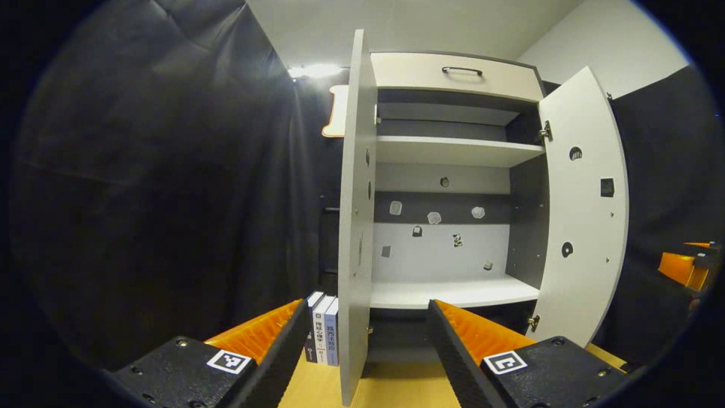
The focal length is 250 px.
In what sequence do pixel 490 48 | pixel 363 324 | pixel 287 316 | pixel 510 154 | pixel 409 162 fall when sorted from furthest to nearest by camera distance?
pixel 490 48
pixel 409 162
pixel 510 154
pixel 363 324
pixel 287 316

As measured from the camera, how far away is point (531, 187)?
0.60 m

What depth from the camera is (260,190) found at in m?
0.86

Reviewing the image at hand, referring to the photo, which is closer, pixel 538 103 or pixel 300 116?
pixel 538 103

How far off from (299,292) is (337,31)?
7.060 ft

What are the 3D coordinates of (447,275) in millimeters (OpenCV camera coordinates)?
(306, 295, 801)

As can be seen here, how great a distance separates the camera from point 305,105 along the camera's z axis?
3.480 ft

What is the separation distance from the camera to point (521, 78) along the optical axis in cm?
49.8

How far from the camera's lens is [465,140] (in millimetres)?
558

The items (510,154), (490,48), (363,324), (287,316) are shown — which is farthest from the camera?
(490,48)

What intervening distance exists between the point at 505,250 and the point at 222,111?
1.08 m

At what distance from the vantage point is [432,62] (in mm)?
543

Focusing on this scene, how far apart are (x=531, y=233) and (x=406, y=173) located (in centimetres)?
48.5

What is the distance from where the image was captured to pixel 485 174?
0.79 metres

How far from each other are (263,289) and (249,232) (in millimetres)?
269

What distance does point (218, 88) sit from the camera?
52.2cm

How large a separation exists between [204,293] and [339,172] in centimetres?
75.1

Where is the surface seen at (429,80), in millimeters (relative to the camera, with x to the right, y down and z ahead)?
(176, -371, 545)

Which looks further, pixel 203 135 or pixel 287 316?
pixel 203 135

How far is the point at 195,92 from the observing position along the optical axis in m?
0.44

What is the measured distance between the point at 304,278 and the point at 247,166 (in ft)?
1.99

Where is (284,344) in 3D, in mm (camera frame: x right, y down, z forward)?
(-40, 81, 98)
